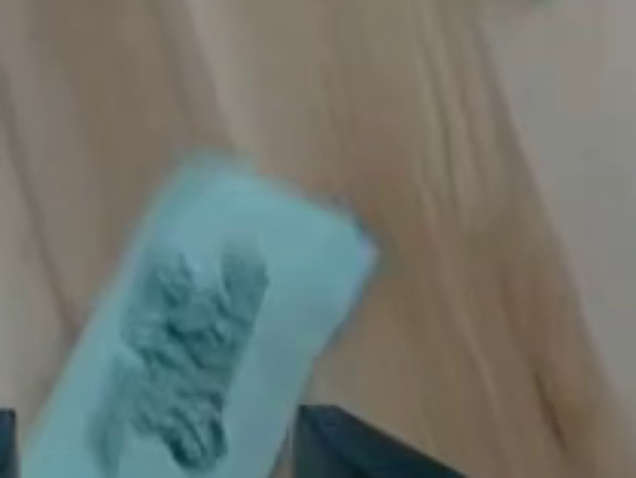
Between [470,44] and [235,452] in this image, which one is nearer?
[235,452]

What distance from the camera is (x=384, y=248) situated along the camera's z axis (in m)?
0.164

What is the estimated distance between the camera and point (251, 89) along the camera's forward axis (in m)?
0.165

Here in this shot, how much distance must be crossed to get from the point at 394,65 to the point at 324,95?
0.041 feet

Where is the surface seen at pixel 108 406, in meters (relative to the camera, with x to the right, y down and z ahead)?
(-0.032, 0.026, 0.149)

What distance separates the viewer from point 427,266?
16.4cm

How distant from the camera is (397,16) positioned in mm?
172

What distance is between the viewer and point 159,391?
0.151m

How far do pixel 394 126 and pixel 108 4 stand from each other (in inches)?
2.02

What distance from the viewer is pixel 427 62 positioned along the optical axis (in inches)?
6.74

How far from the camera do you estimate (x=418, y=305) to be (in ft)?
0.534

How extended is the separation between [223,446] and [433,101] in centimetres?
6.5

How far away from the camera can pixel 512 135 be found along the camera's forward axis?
17.1 centimetres

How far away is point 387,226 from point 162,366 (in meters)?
0.042

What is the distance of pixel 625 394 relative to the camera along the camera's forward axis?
0.165 meters

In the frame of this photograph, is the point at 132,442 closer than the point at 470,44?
Yes

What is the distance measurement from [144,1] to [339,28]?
0.033 metres

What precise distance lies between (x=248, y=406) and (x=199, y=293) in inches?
0.75

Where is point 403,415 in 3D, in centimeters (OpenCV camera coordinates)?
(1.2, 2.7, 15.9)

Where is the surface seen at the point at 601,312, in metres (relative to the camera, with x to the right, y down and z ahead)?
(0.042, 0.012, 0.167)
